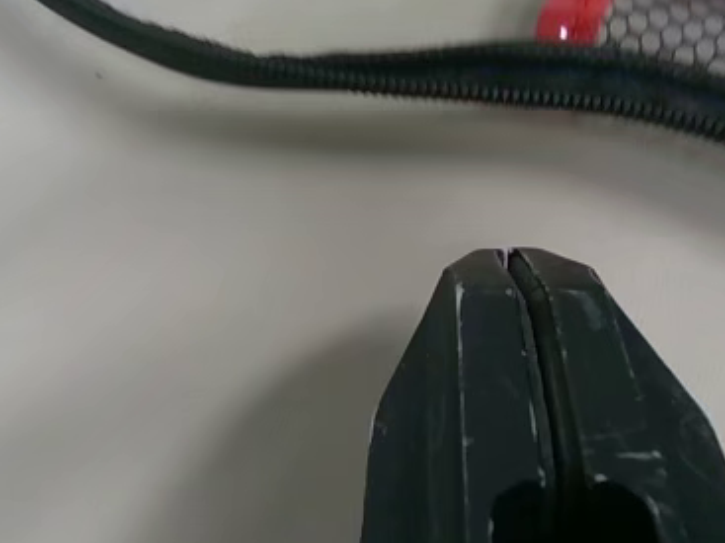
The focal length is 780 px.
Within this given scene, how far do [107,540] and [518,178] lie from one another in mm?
75

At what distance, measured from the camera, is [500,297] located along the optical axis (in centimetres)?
7.5

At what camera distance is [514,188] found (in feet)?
0.392

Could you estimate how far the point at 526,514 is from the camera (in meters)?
0.060

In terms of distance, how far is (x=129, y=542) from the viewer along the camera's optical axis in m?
0.100

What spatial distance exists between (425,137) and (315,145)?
17 mm

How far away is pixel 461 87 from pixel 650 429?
0.208 feet

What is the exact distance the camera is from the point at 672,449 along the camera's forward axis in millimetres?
62

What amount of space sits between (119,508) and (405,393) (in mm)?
48

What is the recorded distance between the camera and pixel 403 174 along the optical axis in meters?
0.120

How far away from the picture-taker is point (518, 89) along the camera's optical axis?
0.110 meters

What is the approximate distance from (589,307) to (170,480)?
0.058m

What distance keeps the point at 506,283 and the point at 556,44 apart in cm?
4.6

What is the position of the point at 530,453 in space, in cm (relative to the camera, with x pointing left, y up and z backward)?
(-1.3, -1.4, -6.1)

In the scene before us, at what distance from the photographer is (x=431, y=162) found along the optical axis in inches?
4.77

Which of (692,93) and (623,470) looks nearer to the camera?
(623,470)

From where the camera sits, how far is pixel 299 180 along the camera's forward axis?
120mm

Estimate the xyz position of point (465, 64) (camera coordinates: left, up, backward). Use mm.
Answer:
(-15, 30, -109)

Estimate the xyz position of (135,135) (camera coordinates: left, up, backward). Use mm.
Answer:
(36, 22, -127)
